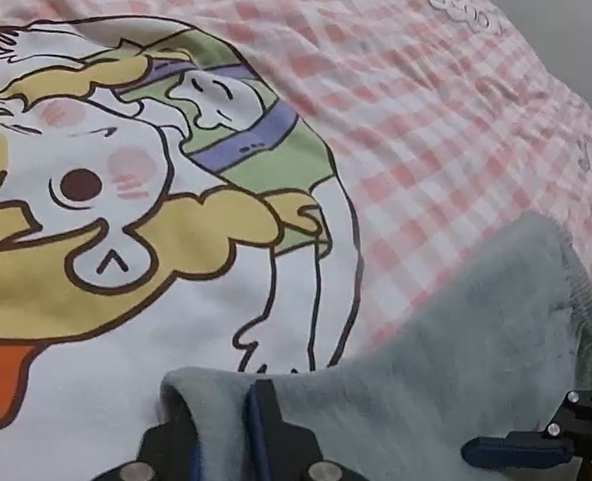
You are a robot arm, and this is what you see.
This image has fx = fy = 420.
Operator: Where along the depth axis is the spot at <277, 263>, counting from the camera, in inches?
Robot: 6.8
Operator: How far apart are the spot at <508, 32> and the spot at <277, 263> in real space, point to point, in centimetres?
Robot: 61.6
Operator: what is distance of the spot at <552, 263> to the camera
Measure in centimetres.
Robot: 24.1
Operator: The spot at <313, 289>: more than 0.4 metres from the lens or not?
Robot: No.
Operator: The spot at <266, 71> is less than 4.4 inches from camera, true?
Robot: No.
